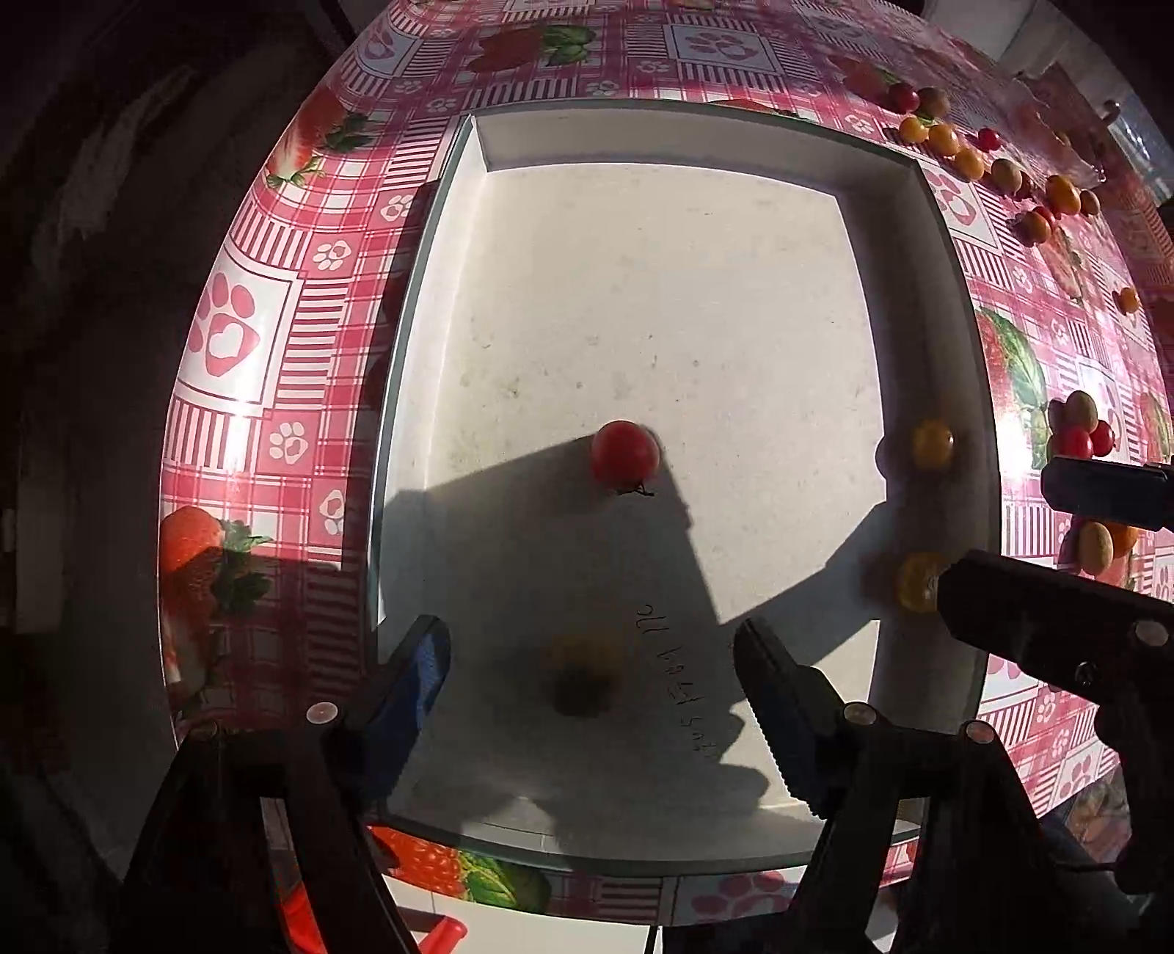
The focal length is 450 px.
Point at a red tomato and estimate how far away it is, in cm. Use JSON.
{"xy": [626, 453], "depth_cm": 13.8}
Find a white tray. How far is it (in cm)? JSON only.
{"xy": [933, 224], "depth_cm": 12.7}
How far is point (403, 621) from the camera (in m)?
0.143
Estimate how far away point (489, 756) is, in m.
0.151
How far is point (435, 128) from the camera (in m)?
0.184
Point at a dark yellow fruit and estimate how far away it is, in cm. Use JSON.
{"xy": [584, 672], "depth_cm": 15.1}
